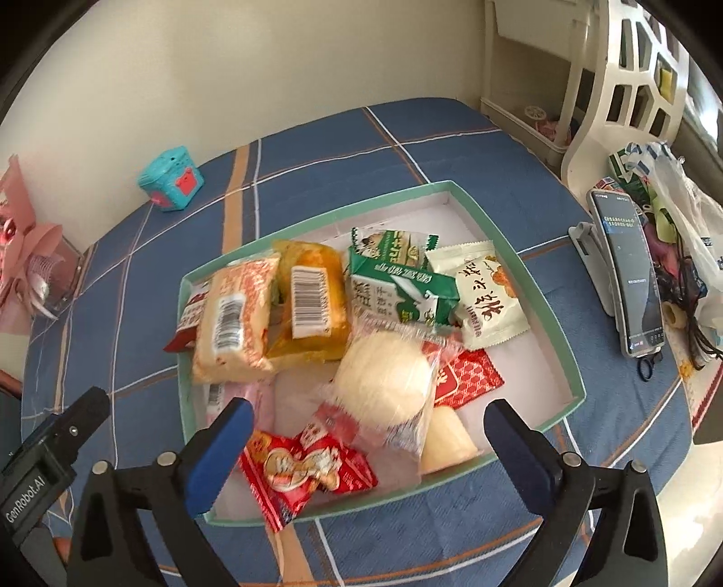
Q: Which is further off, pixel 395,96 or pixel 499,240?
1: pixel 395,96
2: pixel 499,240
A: 1
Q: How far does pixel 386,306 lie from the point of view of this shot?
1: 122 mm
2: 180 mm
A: 2
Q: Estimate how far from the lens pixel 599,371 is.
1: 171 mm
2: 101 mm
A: 1
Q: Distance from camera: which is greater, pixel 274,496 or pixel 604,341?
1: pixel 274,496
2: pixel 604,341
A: 2
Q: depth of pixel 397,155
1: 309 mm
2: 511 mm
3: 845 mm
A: 1
